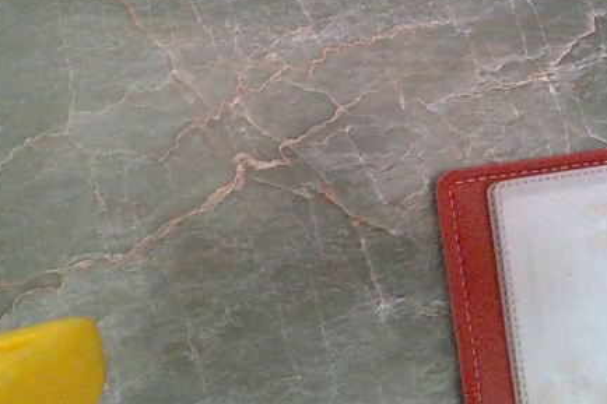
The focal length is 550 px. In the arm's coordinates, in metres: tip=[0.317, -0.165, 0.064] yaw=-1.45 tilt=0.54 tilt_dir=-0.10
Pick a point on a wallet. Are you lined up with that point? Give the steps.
Wallet: at (564, 245)
Going straight down, the gripper lands at: (347, 273)
Gap right in the image ≈ 0.056 m
Gap up in the image ≈ 0.007 m
Image right, in the arm's axes = (cos(yaw), sin(yaw)) = (cos(-1.45), sin(-1.45)) = (0.121, -0.993)
Image up, in the arm's axes = (-sin(yaw), cos(yaw)) = (0.993, 0.121)
Move = gap right * image right + gap up * image up = 0.056 * (0.121, -0.993) + 0.007 * (0.993, 0.121) = (0.014, -0.055) m
Goal = tip + move = (0.317, -0.165) + (0.014, -0.055) = (0.331, -0.220) m
Length of the move = sqrt(0.014^2 + (-0.055)^2) = 0.057 m
Lined up (within 0.02 m)? 0.057 >= 0.02, so no
